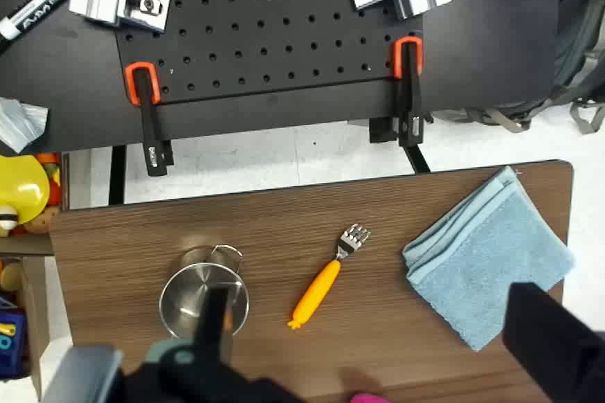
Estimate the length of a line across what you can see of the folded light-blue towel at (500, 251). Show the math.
Actual size ≈ 16.5 cm
Edge pixels: (431, 307), (542, 218)
Apparent size = √((542 - 431)² + (307 - 218)²) = 142 px
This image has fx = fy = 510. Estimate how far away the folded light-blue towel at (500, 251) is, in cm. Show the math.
Depth = focal length × actual size / apparent size = 510 × 16.5 / 142 = 59.3 cm
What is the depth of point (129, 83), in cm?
49.6
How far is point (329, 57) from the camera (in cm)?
51.7
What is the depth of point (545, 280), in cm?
62.0
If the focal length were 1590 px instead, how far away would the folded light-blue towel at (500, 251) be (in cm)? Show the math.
Depth = focal length × actual size / apparent size = 1590 × 16.5 / 142 = 184.8 cm
